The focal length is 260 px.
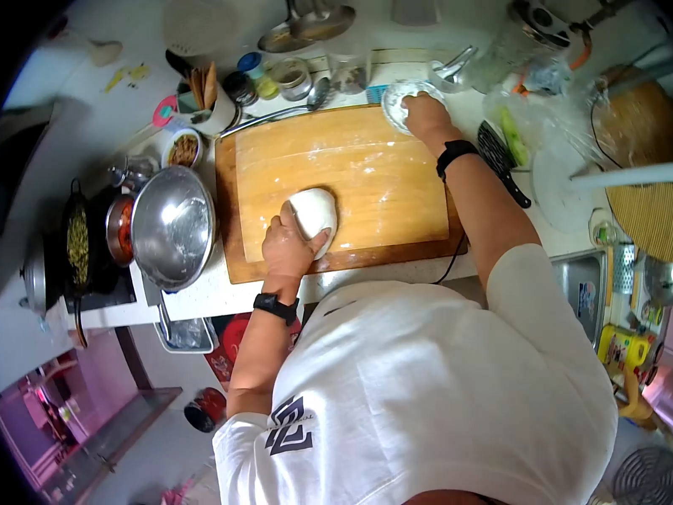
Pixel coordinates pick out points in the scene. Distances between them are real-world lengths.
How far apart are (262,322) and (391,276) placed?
1.058 feet

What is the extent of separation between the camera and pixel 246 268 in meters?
0.592

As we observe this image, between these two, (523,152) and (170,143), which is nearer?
(523,152)

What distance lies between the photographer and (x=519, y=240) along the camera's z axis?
25.9 centimetres

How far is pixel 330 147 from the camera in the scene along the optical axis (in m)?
0.536

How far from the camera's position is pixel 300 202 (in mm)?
488

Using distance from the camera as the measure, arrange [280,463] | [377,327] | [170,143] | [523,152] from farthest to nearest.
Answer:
1. [170,143]
2. [523,152]
3. [377,327]
4. [280,463]

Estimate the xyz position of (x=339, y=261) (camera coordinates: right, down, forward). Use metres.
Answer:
(0.006, 0.020, 0.575)

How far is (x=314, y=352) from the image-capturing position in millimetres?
270

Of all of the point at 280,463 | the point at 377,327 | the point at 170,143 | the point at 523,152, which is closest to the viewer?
the point at 280,463

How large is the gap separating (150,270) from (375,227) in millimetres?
577

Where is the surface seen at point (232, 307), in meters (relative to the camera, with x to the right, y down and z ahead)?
(-0.280, 0.141, 0.639)

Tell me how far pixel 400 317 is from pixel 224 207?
51.1cm

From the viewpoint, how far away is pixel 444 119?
1.231 feet

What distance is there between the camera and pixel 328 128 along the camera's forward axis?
0.533 m

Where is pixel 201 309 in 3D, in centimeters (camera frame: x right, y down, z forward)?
(-38.7, 15.3, 65.1)

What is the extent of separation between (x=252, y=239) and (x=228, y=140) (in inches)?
10.20

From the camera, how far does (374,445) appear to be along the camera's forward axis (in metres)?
0.150

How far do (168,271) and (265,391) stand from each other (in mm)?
476

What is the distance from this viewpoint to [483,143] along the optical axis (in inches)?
20.33

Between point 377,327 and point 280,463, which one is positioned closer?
point 280,463

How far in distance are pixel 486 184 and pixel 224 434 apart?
0.467 m
